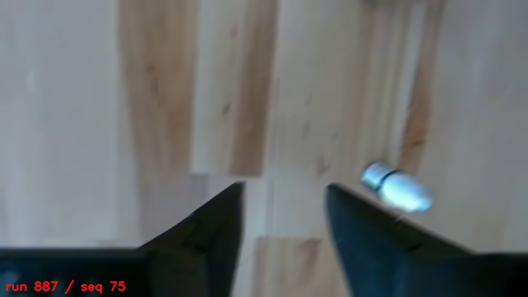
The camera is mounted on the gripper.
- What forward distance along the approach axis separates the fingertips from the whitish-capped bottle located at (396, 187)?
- Roughly 3.2 cm.
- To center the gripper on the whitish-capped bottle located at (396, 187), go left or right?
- Right.
